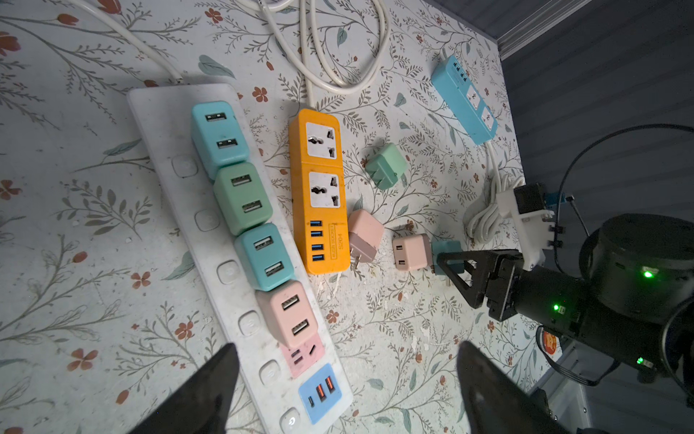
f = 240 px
farther from camera (the spot at pixel (472, 208) vs the spot at pixel (273, 307)):
spot at pixel (472, 208)
camera range to the spot at pixel (114, 228) (mm):
182
the spot at pixel (442, 81) z distance from camera (mm):
422
estimated 3D distance, the spot at pixel (472, 208) to the spot at pixel (539, 239) (mm):
180
3D distance between the spot at pixel (131, 209) and the spot at pixel (442, 81) (mm):
459
the spot at pixel (68, 220) depth value (mm):
170
true distance the spot at pixel (273, 307) to the spot at pixel (68, 220) (mm):
156
the spot at pixel (131, 209) depth (mm):
189
